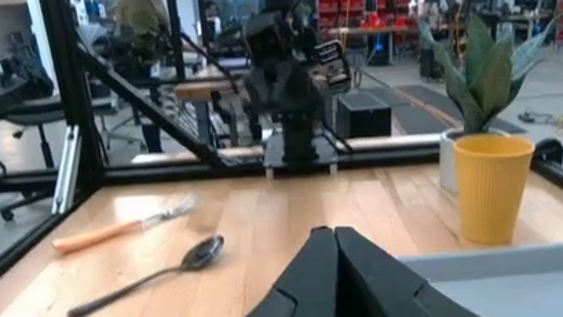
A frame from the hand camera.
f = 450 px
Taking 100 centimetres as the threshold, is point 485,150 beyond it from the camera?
No.
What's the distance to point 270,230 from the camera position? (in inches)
22.3 inches.
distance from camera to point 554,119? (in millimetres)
4033 millimetres.
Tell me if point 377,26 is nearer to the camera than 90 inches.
No.
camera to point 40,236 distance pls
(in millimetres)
607 millimetres.
